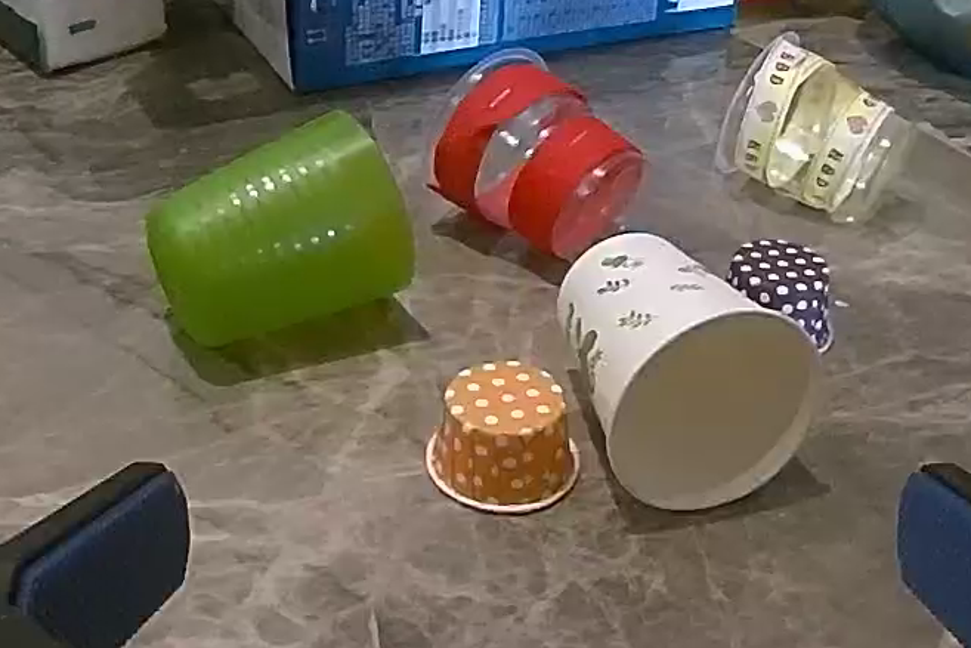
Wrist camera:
I need the width of the orange dotted cup at (504, 450). I need it in centimeters.
4.3
I need the width of the white paper cup at (701, 383). I need it in centimeters.
6.4
I need the width of the green plastic cup at (299, 230). I need it in centimeters.
6.3
What's the physical length of the white paper cup at (701, 383), in centimeters?
9.0
Longest side of the green plastic cup at (299, 230) — how long, in centimeters?
9.1
Estimate the distance that separates the orange dotted cup at (504, 450) and the green plastic cup at (299, 230). I need it in centimeters.
11.0
